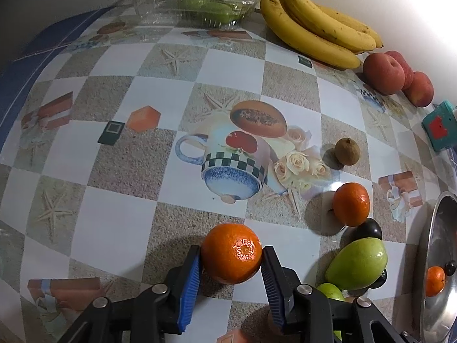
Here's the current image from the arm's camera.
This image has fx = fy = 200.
Determine the physical width of the orange at (230, 250). [inches] Digits only.
Answer: 1.4
Need the closer of the small brown fruit at (346, 150) and the orange at (230, 250) to the camera.
Answer: orange
